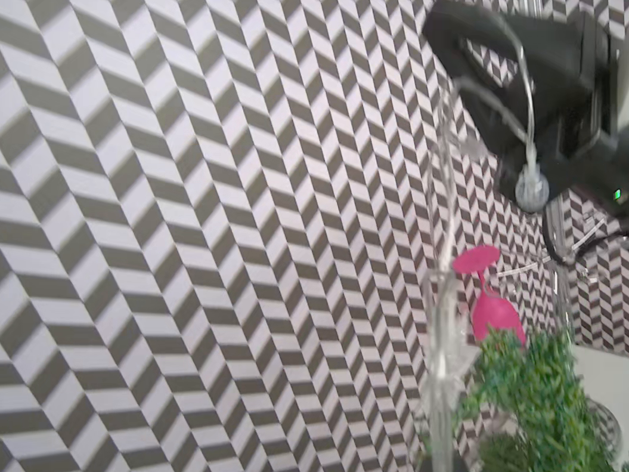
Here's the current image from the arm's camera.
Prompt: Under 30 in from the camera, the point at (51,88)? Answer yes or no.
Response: yes

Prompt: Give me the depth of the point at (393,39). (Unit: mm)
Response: approx. 537 mm

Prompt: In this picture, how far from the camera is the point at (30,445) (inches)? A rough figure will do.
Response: approx. 15 in

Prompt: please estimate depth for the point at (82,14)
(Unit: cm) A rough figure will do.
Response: approx. 38 cm

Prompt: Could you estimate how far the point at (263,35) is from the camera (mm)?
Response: approx. 453 mm

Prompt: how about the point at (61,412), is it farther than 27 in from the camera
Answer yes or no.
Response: no

